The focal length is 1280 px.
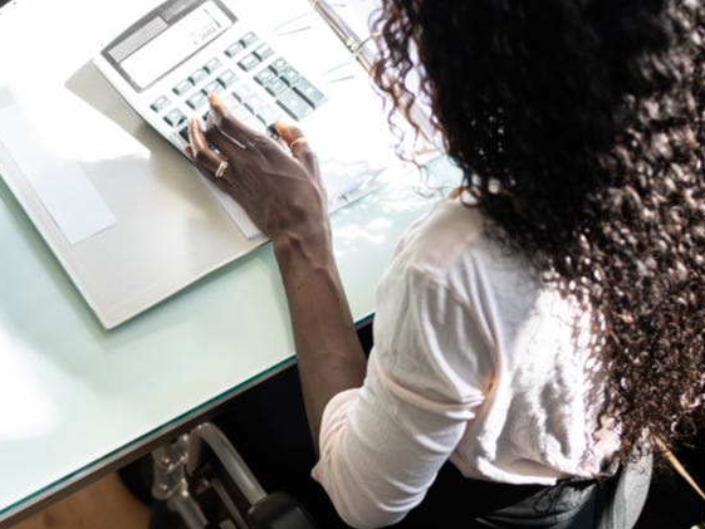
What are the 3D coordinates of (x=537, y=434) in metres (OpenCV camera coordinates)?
(0.15, 0.14, 1.04)

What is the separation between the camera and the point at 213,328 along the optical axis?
117 centimetres

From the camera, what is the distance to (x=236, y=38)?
1280mm

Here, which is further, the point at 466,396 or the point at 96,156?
the point at 96,156

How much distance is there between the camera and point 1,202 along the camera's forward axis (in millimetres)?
1212

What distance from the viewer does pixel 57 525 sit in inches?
70.0

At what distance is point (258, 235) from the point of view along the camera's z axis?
1.20 metres

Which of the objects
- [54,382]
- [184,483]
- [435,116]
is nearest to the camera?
[435,116]

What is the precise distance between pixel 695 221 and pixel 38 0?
0.74 m

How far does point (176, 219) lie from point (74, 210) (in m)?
0.10

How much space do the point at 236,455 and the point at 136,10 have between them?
476mm

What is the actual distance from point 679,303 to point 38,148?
2.02ft

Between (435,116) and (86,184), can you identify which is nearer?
(435,116)

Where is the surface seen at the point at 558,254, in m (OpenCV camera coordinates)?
(0.15, -0.01, 0.92)

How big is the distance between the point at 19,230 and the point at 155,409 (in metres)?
0.22

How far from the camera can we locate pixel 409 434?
3.18ft

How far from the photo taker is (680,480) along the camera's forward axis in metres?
1.30

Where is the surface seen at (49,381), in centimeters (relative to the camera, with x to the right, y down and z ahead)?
(-27, 10, 113)

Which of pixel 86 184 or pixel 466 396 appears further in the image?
pixel 86 184

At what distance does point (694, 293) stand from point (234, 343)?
0.41m

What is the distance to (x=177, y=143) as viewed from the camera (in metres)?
1.22

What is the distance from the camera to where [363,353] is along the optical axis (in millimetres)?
1146

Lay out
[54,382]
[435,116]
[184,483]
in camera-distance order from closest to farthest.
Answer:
[435,116], [54,382], [184,483]
